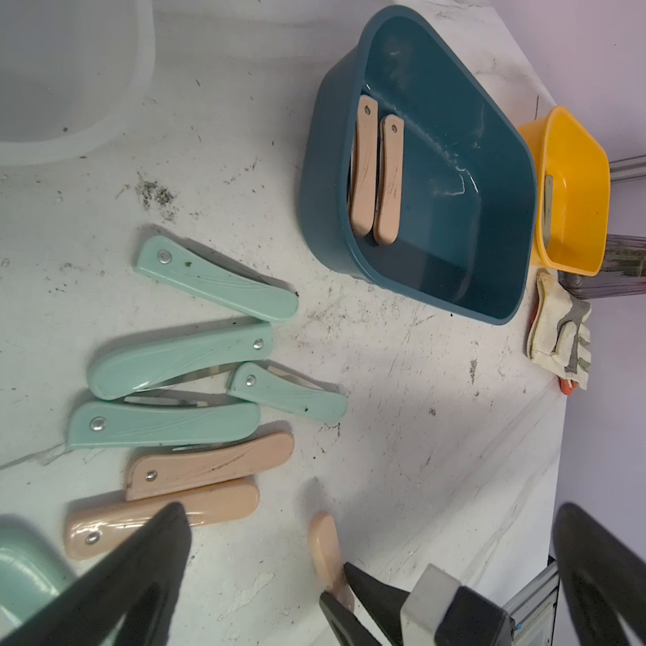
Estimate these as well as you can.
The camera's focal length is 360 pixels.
> Suppose you drive the end effector forward by 200 mm. Would you still come up short of the teal storage box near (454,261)?
yes
> left or right for the teal storage box
right
